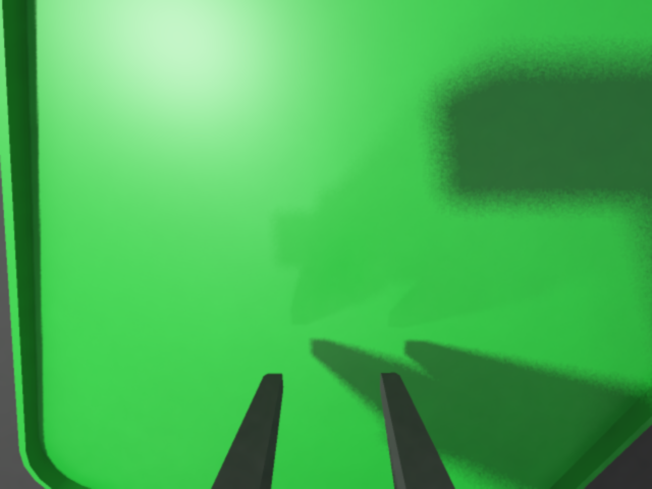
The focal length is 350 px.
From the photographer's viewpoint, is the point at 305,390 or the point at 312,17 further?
the point at 305,390

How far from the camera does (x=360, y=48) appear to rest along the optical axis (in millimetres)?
93

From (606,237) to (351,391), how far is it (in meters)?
0.106

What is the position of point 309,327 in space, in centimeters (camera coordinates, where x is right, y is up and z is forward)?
(-0.6, -3.1, 13.1)

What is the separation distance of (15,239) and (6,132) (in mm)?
35

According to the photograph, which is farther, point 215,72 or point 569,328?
point 569,328

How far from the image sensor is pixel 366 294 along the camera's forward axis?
0.124 meters

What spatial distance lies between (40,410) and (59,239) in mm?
92

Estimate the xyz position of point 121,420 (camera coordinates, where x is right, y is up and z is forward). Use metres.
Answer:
(-0.092, -0.079, 0.158)

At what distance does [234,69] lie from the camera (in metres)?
0.097

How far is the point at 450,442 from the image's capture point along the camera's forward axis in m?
0.153

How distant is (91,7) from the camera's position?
0.092 metres

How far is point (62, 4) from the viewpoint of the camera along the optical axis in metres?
0.092

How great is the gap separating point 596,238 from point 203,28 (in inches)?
5.23

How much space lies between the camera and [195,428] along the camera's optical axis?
157 mm

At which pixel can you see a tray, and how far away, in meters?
(327, 234), 0.115 meters

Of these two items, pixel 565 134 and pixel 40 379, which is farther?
pixel 40 379

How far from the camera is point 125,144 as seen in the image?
10.6 cm
